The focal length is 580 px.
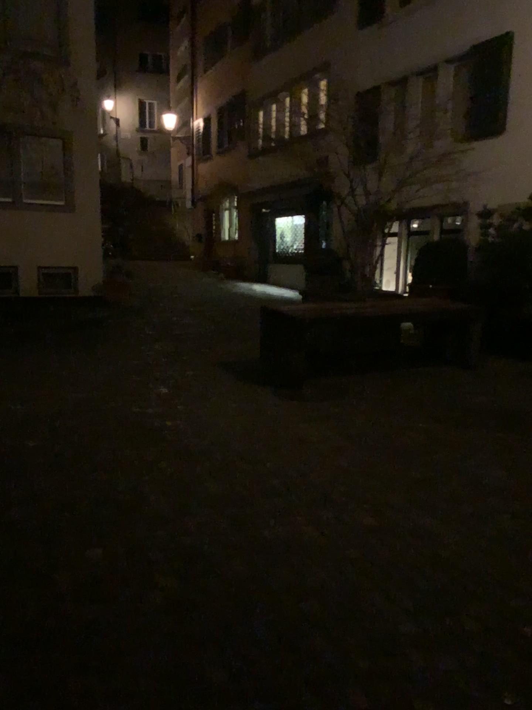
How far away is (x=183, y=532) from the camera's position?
9.68ft

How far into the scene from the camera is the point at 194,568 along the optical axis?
2.63 m

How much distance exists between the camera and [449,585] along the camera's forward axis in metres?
2.61

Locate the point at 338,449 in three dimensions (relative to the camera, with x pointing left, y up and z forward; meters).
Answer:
(-0.53, -0.74, 4.26)

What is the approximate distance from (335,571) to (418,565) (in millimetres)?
415

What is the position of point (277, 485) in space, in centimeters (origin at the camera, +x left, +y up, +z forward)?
(-7, -84, 357)

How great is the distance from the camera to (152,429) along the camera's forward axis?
4.44 m

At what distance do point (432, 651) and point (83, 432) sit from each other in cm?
294

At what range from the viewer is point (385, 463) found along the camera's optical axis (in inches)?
159

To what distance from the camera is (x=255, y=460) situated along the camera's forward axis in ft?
13.0

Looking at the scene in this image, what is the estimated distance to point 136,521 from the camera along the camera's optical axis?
3037 millimetres

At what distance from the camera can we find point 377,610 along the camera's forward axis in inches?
94.1

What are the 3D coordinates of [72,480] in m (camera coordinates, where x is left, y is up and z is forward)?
(1.15, -0.79, 3.50)

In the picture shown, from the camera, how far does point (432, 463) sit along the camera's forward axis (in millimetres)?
4066
